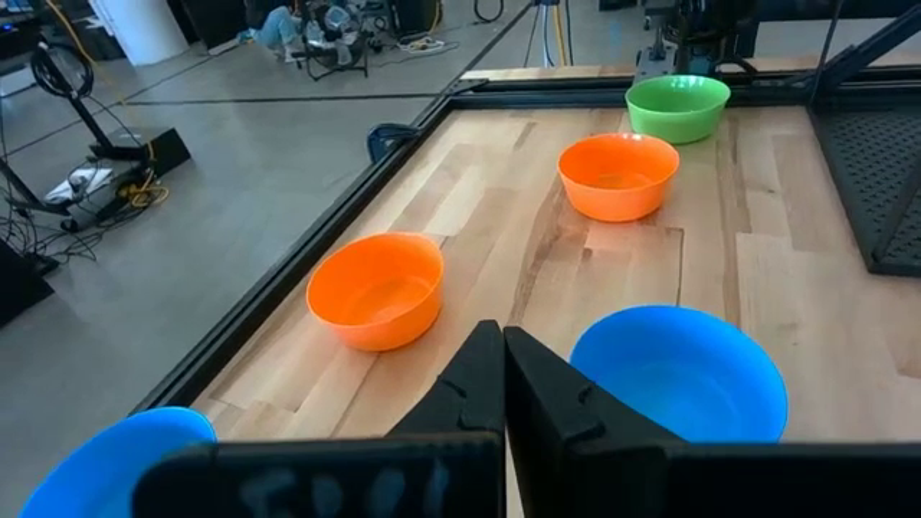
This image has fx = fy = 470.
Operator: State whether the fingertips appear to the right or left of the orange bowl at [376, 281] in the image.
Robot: right
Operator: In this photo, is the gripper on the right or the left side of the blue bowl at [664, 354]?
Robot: left
